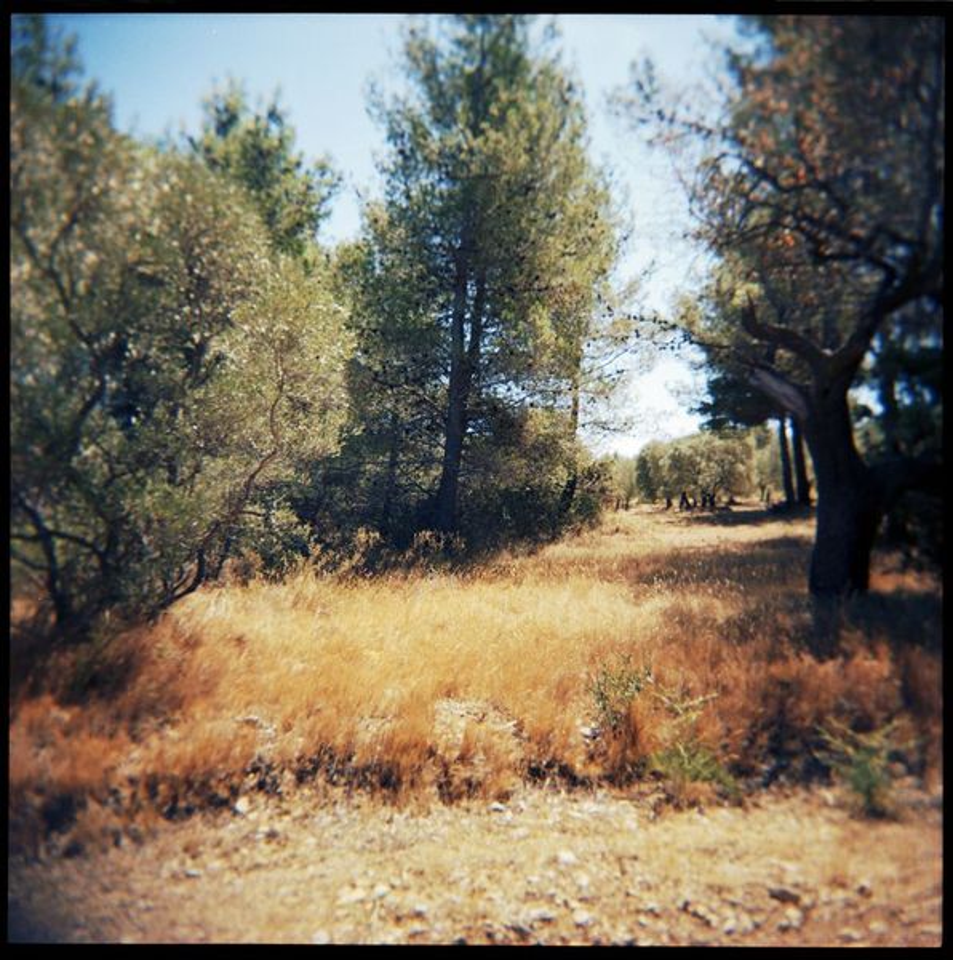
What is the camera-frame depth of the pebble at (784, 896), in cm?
275.4
